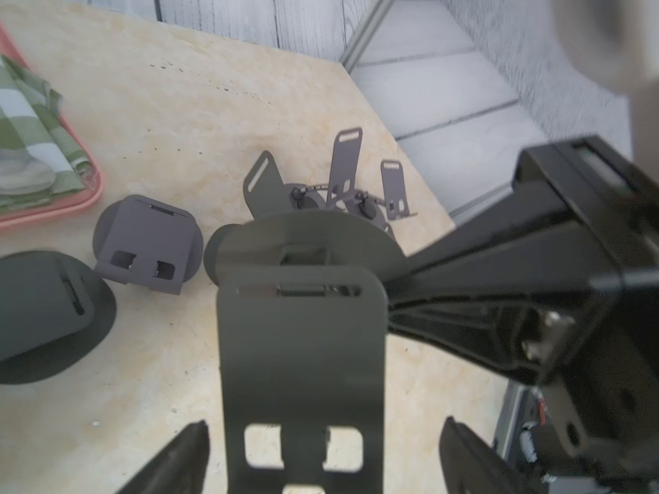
**Relative to the hand, does the spoon at [12, 174] fall on the left or right? Answer in a sentence.**
The answer is left.

**Give the lateral move that would center the gripper on the dark grey phone stand at [147, 237]. In metres, please. Tell me briefly.**
0.14 meters left, more or less.

**How much more forward travel do the fingers need to be level with the dark grey phone stand at [147, 237]? In metres, please. Tell me briefly.**
0.16 meters more.

**Along the gripper's forward direction, how far do the fingertips have left to the spoon at [12, 174]? In metres, please. Tell me briefly.**
Roughly 0.14 meters.

